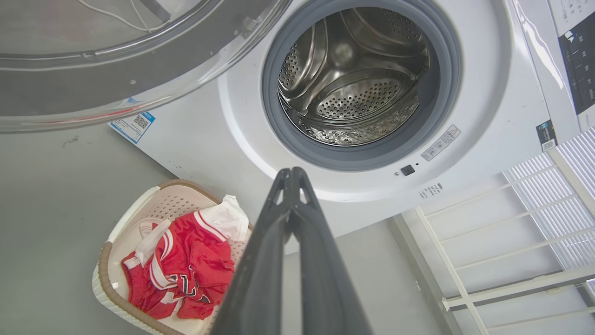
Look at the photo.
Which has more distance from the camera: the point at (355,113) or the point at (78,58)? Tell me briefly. Farther: the point at (355,113)
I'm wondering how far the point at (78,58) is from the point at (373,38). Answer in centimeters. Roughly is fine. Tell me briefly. ~71 cm
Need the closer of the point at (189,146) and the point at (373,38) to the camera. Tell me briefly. Looks like the point at (189,146).
